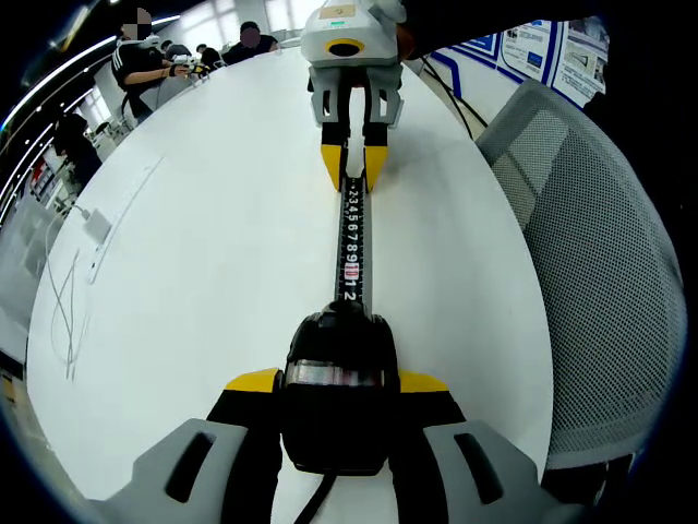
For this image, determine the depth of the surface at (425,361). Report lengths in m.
It's about 0.151 m away.
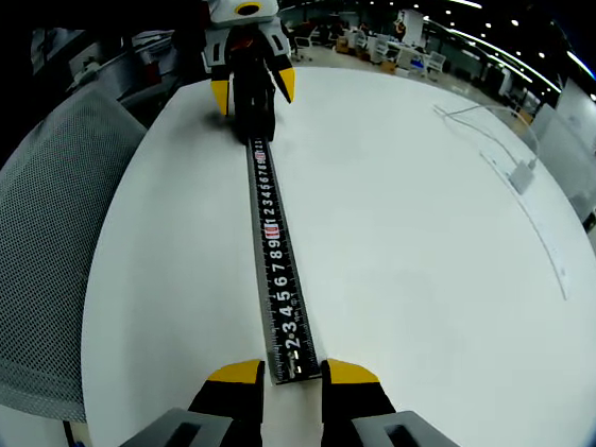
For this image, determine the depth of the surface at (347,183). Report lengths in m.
It's about 0.199 m away.
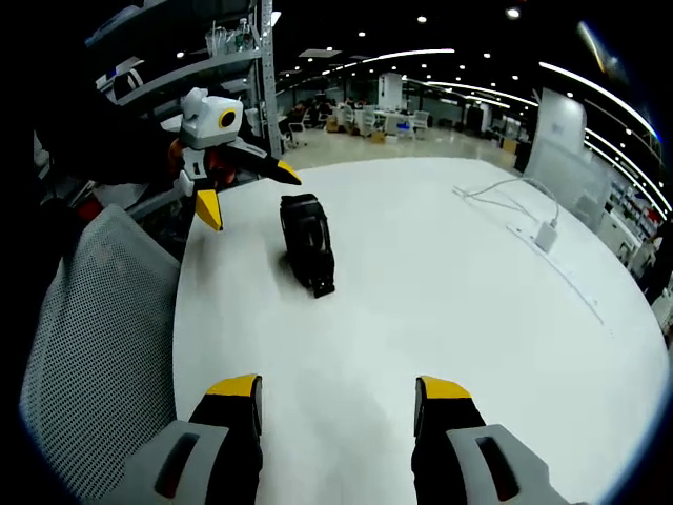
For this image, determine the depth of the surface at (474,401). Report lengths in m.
It's about 0.135 m away.
